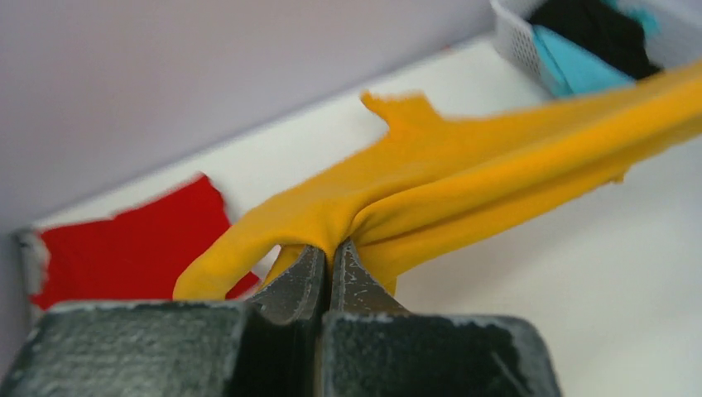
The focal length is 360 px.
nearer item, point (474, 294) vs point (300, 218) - Point (300, 218).
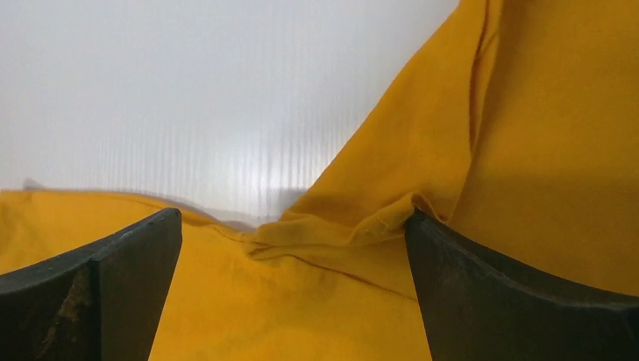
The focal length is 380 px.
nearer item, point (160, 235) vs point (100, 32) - Point (160, 235).
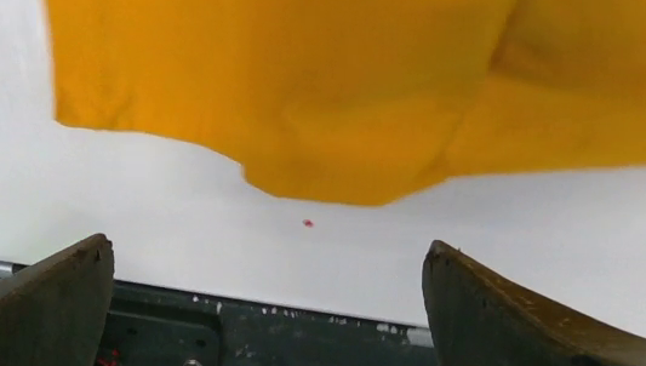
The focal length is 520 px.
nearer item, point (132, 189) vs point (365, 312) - Point (132, 189).
